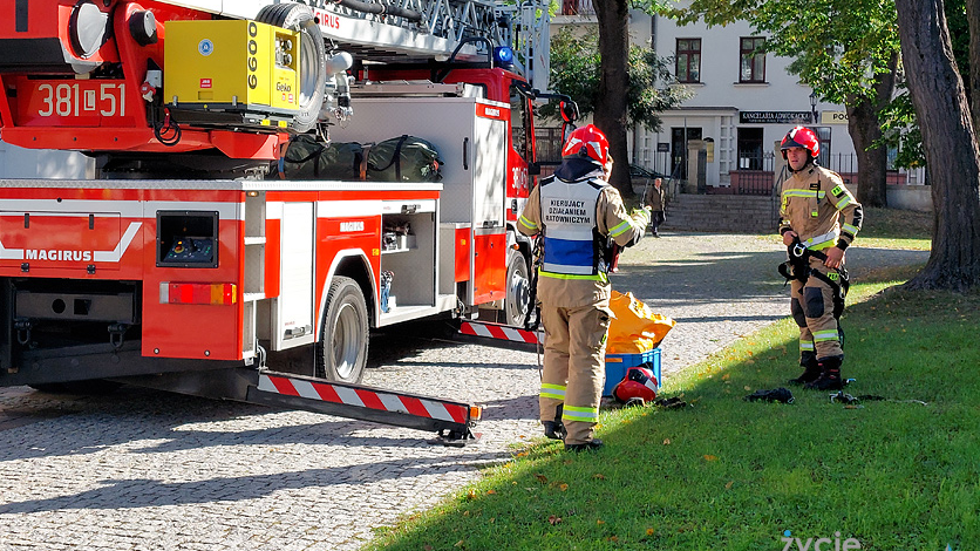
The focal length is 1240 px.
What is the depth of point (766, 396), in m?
8.35
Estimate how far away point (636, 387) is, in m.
8.27
